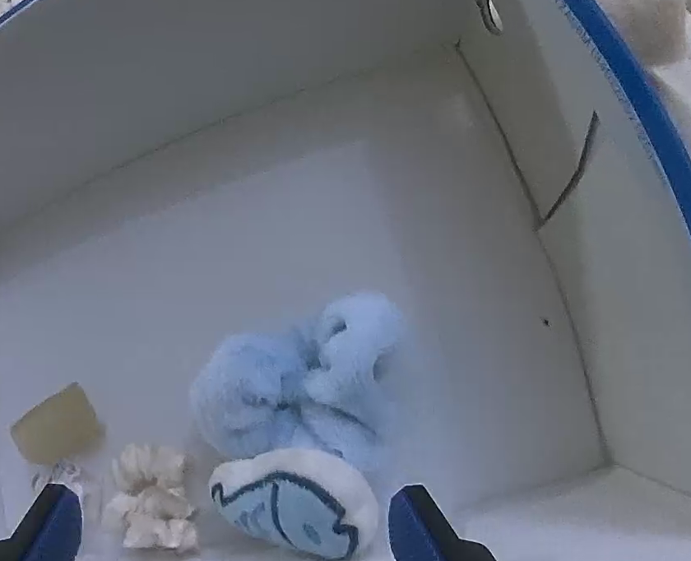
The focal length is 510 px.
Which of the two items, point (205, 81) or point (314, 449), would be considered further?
point (205, 81)

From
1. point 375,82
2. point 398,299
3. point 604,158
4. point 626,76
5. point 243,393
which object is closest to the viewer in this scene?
point 626,76

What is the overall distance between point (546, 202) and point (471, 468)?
0.115m

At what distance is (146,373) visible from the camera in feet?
0.762

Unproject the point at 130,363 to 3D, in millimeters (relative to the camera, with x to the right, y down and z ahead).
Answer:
(-108, 40, 236)

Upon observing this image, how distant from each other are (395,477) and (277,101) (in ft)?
0.641

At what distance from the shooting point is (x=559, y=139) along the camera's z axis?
17.3 cm

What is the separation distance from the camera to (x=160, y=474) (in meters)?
0.201

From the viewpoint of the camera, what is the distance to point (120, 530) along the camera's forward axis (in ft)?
0.614

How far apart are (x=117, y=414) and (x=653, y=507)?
0.780 feet

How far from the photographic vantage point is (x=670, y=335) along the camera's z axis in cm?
11.8

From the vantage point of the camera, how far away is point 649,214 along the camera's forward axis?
11.8 cm

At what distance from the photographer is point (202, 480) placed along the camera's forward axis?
21.0cm

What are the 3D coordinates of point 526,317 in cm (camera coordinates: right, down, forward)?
(7.9, 1.3, 20.8)

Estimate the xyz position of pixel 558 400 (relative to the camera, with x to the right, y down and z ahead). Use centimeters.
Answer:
(9.2, 4.6, 19.7)

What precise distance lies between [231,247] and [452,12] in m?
0.163

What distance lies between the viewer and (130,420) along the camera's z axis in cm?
22.7

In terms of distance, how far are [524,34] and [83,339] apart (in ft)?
0.840

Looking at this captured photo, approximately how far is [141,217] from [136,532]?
16.3 cm

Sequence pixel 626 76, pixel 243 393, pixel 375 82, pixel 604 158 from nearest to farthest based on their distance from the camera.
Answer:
pixel 626 76 → pixel 604 158 → pixel 243 393 → pixel 375 82

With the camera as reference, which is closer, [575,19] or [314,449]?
[575,19]

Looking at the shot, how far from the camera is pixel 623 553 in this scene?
0.101 m

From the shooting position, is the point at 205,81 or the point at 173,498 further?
the point at 205,81
